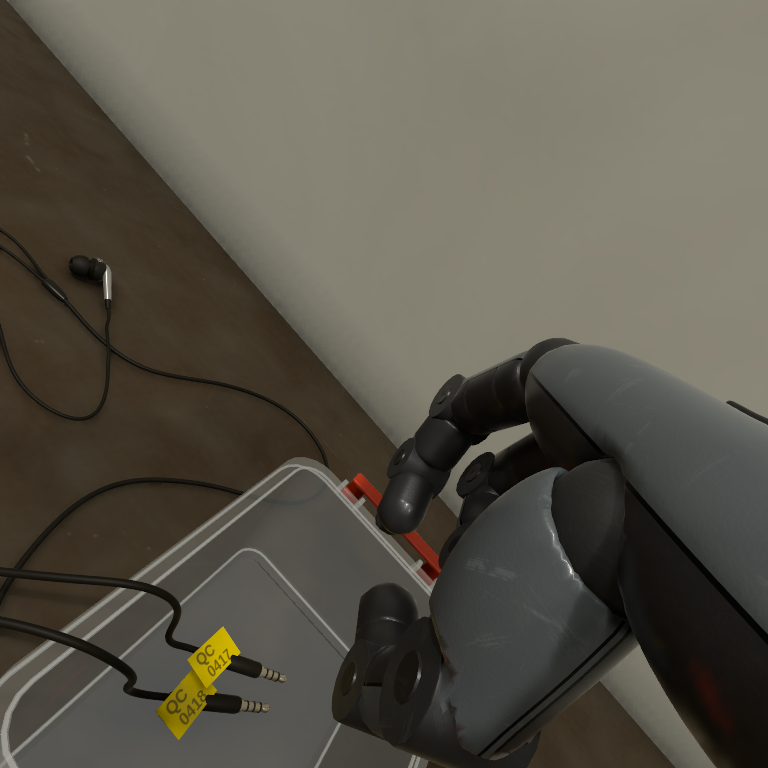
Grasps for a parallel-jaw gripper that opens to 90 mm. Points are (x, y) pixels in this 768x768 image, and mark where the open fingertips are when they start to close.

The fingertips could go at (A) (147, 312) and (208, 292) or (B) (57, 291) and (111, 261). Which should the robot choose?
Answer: B

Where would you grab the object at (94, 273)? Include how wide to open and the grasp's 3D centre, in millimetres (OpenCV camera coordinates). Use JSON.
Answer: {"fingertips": [[47, 265], [126, 291]], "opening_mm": 41, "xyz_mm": [-164, -58, 300]}

